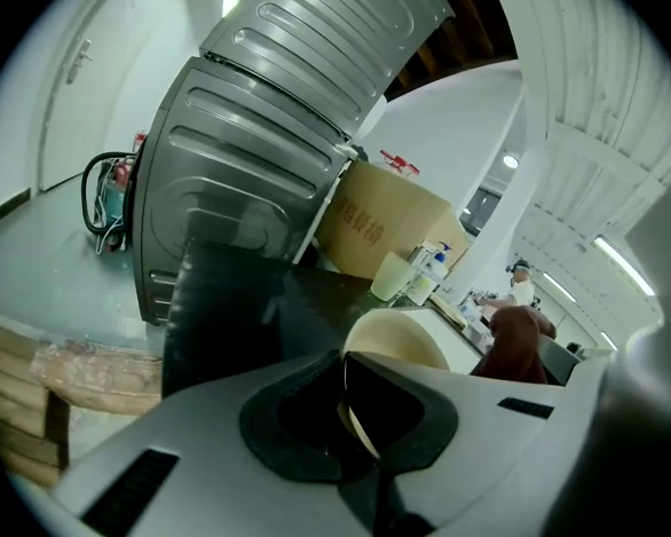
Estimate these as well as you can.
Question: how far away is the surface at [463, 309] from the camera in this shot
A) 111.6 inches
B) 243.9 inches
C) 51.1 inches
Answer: C) 51.1 inches

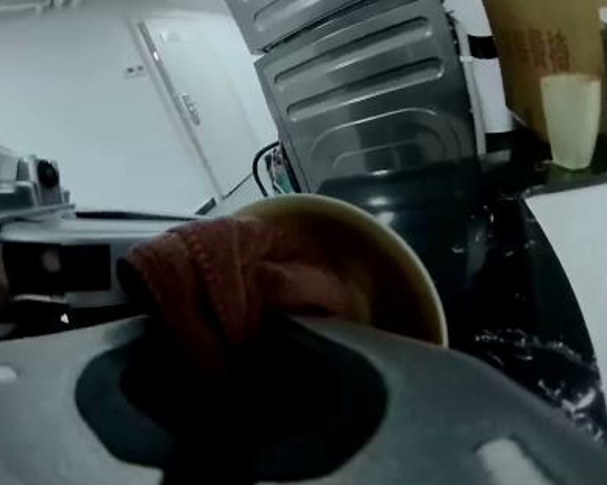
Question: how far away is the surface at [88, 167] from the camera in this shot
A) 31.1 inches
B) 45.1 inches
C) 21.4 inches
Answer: B) 45.1 inches

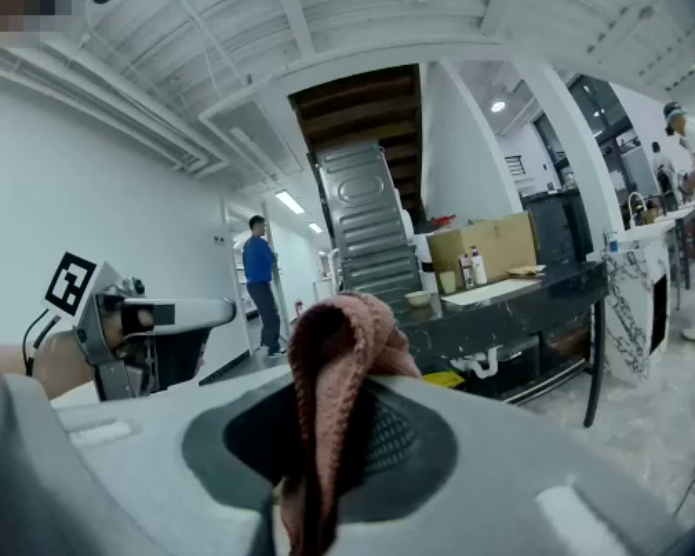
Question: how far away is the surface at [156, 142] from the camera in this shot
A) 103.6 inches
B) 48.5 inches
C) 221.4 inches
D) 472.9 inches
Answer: B) 48.5 inches

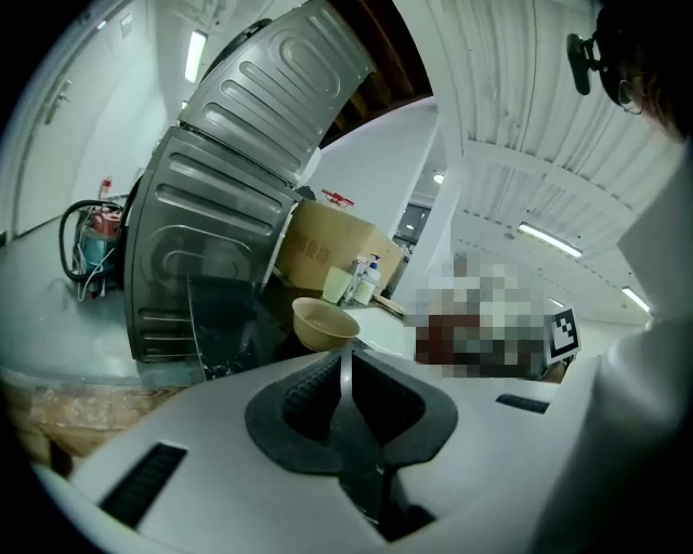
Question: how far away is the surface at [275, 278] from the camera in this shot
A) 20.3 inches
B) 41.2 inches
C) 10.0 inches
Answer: B) 41.2 inches

